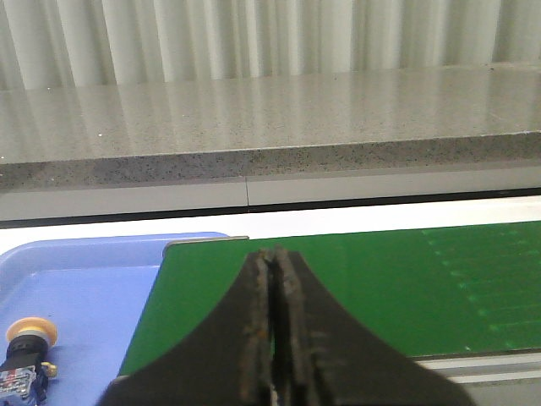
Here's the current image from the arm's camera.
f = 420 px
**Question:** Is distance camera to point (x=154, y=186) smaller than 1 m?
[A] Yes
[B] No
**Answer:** A

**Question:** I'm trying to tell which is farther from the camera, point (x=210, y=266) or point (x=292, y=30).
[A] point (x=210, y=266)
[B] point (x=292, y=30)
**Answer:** B

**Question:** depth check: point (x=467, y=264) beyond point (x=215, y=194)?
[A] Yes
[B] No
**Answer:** B

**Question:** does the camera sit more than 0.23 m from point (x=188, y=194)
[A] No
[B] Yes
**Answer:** B

